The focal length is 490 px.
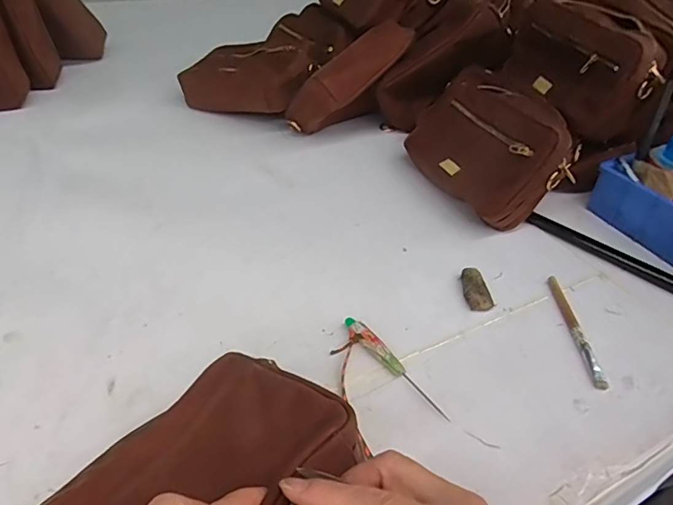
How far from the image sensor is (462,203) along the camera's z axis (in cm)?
58.4

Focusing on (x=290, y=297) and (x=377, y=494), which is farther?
(x=290, y=297)

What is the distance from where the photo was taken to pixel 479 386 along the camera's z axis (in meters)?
0.402

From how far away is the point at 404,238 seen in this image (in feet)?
1.799

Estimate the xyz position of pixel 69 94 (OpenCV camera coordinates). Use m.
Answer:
(-0.417, -0.246, 0.766)

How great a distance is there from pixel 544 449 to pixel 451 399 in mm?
73

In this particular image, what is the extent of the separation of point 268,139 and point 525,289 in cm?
40.7

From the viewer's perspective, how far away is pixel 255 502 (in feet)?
0.776

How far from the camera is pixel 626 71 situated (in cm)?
54.8

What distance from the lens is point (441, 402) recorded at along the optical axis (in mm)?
382

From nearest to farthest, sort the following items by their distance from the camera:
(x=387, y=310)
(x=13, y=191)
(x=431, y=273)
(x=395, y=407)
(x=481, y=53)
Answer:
1. (x=395, y=407)
2. (x=387, y=310)
3. (x=431, y=273)
4. (x=13, y=191)
5. (x=481, y=53)

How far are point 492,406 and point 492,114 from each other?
0.362 meters

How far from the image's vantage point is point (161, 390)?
0.372m

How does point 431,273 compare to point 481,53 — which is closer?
point 431,273

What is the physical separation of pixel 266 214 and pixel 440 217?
0.206m

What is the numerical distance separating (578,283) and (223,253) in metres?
0.369

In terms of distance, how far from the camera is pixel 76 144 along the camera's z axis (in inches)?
25.64

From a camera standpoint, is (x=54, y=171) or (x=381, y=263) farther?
(x=54, y=171)

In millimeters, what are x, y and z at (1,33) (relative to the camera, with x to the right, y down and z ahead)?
(-461, -301, 675)

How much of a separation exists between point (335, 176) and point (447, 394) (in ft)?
1.165

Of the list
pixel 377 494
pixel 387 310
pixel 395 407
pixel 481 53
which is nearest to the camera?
pixel 377 494

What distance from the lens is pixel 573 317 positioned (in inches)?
18.10

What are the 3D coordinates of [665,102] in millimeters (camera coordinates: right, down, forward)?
(371, -170, 554)
